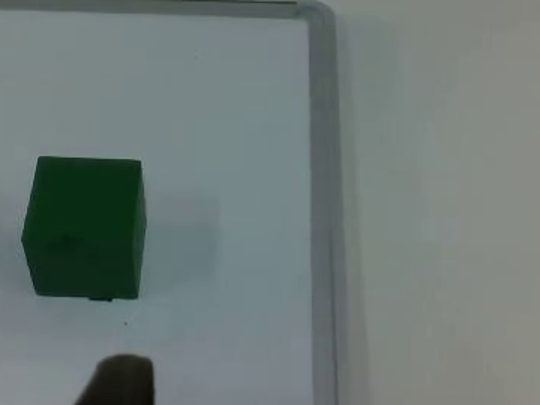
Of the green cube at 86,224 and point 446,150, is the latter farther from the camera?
Yep.
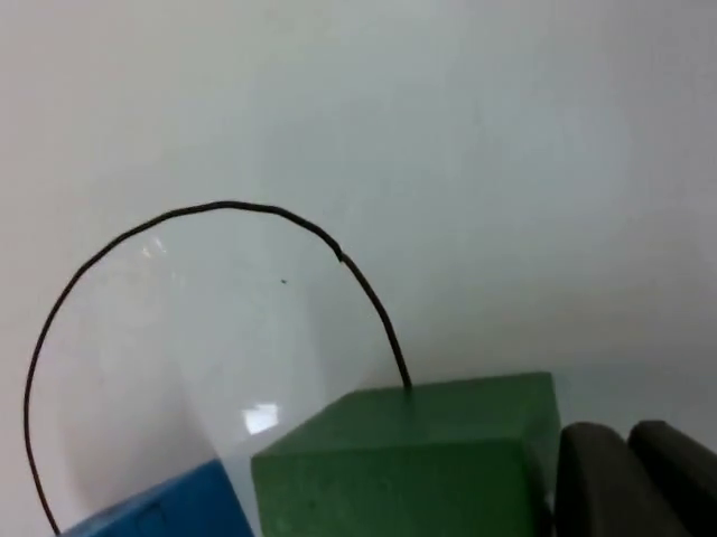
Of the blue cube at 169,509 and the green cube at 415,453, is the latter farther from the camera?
Nope.
